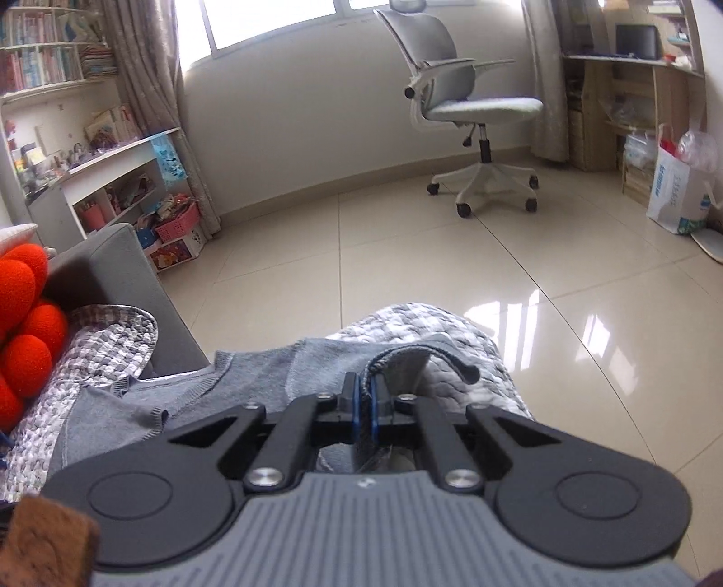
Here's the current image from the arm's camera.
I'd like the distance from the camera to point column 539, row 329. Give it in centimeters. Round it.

Roughly 79 cm.

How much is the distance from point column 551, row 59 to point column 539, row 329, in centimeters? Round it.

roughly 162 cm

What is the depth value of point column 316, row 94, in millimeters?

Looks like 1654 mm.

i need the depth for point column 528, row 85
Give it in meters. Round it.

Approximately 1.54 m.

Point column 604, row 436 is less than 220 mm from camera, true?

no

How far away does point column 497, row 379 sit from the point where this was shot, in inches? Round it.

The depth is 10 in.

